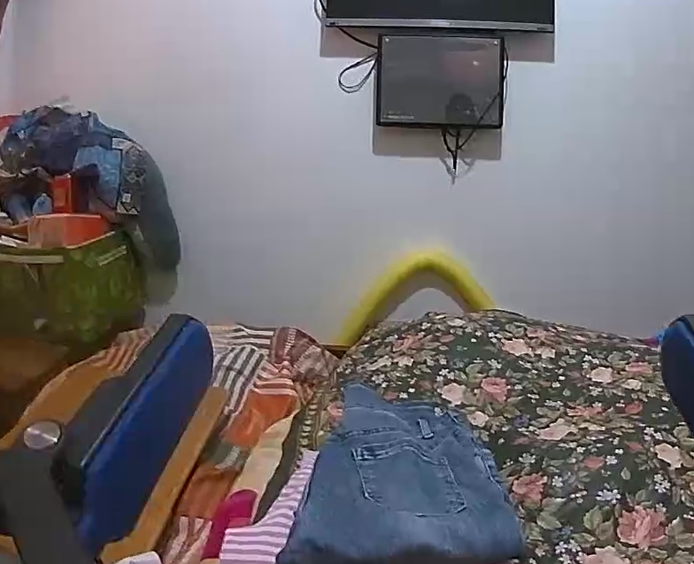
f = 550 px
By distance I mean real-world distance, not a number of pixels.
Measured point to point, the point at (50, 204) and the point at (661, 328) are 217.7 cm apart.
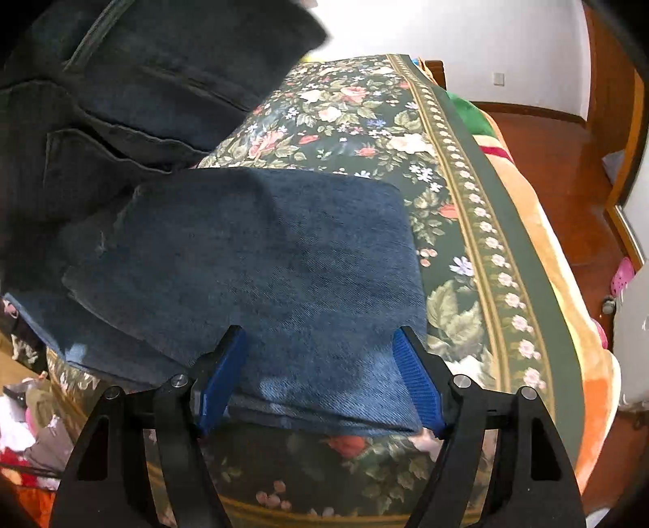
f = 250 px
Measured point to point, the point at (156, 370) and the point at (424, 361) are 12.3 cm apart.
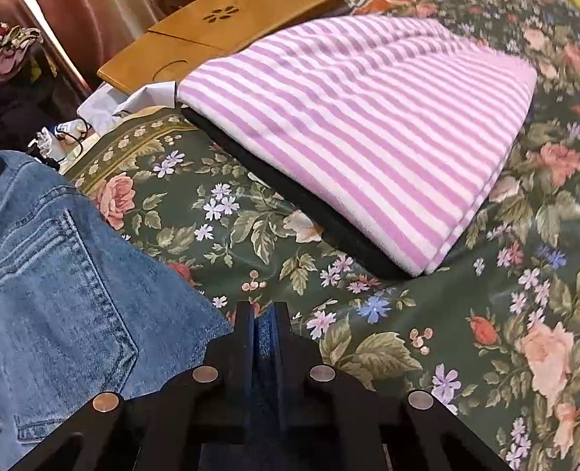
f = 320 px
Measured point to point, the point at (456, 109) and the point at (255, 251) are 18.3 cm apart.
